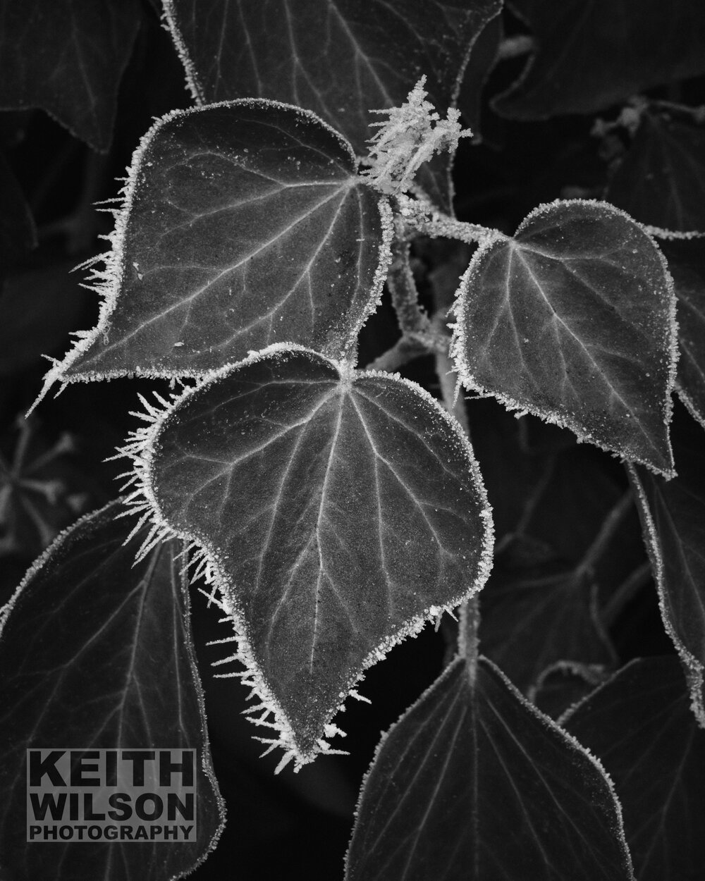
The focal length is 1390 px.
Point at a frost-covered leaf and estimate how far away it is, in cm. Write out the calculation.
Pixel: (319, 520)
Edge pixels: (259, 354), (369, 664)
Size in the image = sqrt((369 - 259)^2 + (664 - 354)^2) = 329 px
True size ≈ 4.5 cm
Distance = focal length * true size / size in the image = 1390 * 4.5 / 329 = 19.0 cm
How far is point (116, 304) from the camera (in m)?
0.187
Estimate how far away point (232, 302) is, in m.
0.195
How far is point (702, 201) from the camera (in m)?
0.268
